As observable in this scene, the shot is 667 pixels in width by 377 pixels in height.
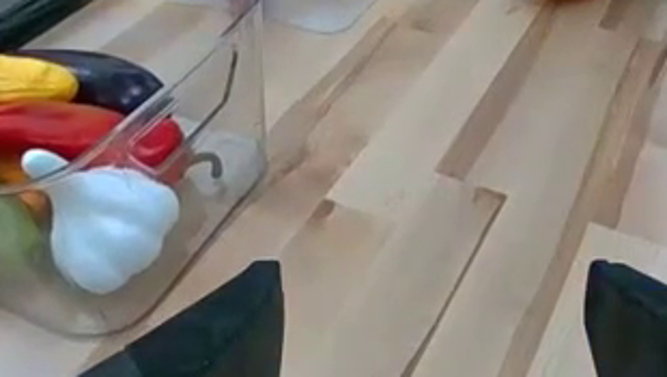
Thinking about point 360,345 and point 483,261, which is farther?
point 483,261

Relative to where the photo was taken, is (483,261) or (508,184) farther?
(508,184)

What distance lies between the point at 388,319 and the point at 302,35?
24.8 centimetres

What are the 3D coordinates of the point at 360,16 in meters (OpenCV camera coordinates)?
(0.021, -0.127, 0.510)

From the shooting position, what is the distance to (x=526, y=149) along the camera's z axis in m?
0.40

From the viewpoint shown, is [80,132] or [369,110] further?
[369,110]

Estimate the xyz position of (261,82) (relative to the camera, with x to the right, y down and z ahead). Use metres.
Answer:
(-0.036, -0.054, 0.356)

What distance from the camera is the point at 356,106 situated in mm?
434

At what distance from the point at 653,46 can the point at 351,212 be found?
0.25m

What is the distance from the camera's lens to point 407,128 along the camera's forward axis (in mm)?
415

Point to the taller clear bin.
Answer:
(226, 76)

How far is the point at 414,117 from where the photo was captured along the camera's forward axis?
42.3cm

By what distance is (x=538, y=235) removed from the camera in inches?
13.73

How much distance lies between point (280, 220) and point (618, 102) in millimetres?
221

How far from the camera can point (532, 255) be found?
34.0 cm

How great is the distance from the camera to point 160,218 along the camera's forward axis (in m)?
0.33

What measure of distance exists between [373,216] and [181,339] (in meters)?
0.29

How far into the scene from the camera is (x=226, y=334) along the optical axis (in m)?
0.08
